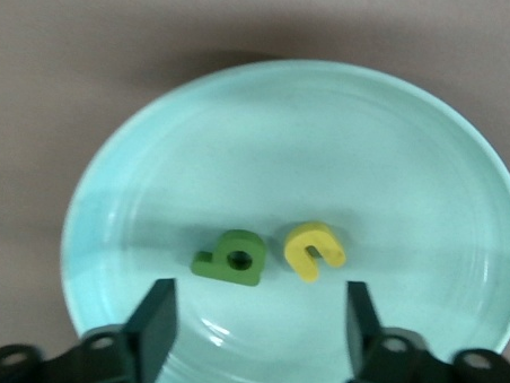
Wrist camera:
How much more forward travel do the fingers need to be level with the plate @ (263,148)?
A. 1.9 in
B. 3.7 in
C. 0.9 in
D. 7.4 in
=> C. 0.9 in
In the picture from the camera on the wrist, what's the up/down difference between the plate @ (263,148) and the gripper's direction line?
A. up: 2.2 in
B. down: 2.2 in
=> A. up: 2.2 in
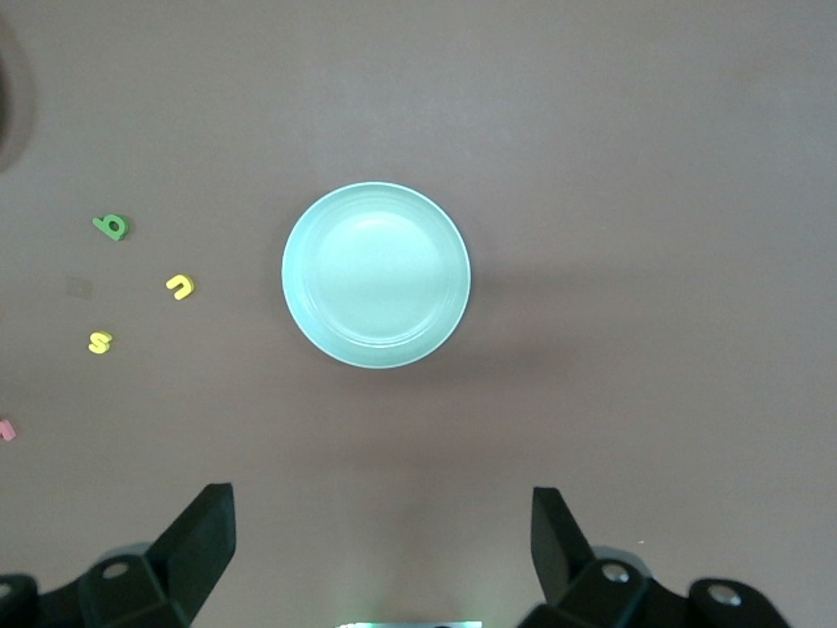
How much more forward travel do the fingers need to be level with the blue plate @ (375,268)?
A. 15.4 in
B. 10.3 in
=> A. 15.4 in
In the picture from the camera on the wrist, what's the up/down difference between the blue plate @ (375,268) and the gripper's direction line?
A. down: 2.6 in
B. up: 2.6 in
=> B. up: 2.6 in
